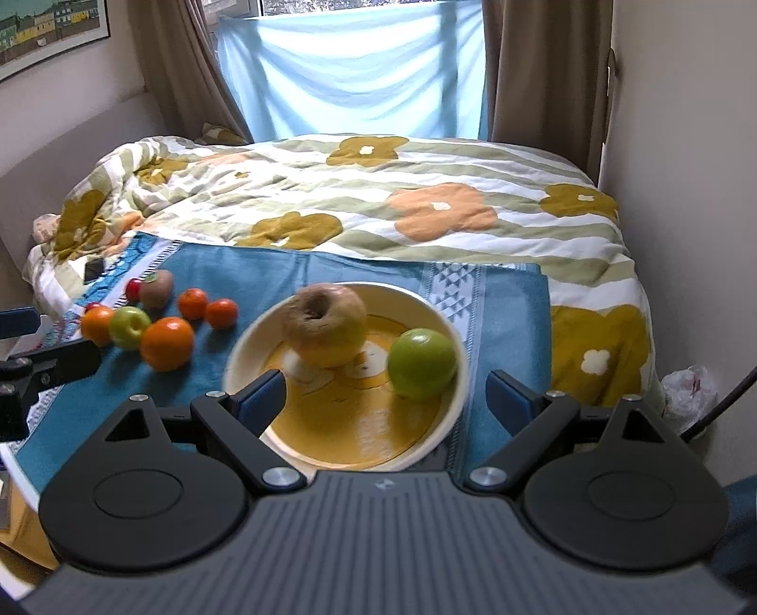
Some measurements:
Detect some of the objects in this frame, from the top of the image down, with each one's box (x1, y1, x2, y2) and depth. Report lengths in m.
1. brown curtain: [483, 0, 613, 182], 1.023 m
2. light blue cloth: [217, 0, 486, 142], 1.344 m
3. brown curtain: [128, 0, 252, 142], 1.355 m
4. floral bedspread: [26, 135, 654, 405], 0.898 m
5. light blue cloth: [16, 233, 551, 491], 0.342 m
6. red radish: [125, 279, 142, 304], 0.403 m
7. round yellow plate: [223, 282, 468, 477], 0.274 m
8. orange fruit: [177, 288, 208, 320], 0.364 m
9. orange fruit: [205, 299, 238, 329], 0.346 m
10. orange fruit: [80, 305, 114, 348], 0.328 m
11. green apple: [108, 306, 152, 350], 0.319 m
12. orange fruit: [140, 317, 194, 372], 0.298 m
13. green apple: [387, 329, 457, 400], 0.259 m

